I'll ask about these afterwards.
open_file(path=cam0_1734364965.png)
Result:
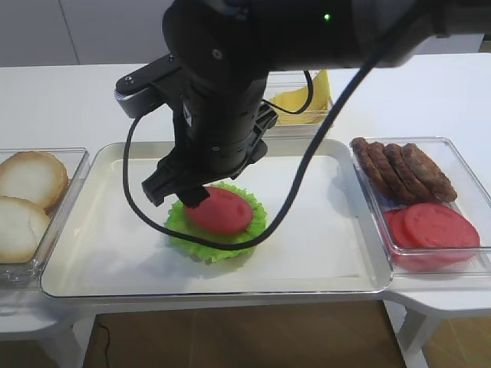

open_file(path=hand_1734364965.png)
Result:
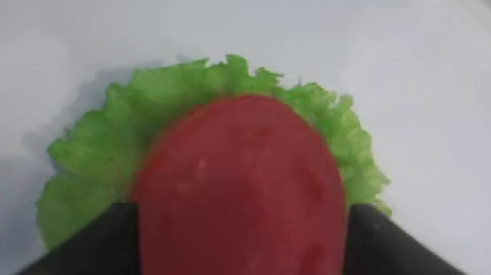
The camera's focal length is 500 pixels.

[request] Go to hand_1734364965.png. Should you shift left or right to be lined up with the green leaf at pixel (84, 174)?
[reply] left
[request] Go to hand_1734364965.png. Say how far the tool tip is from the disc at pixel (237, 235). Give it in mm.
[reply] 3
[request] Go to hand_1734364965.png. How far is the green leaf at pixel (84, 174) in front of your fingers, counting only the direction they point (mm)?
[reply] 44
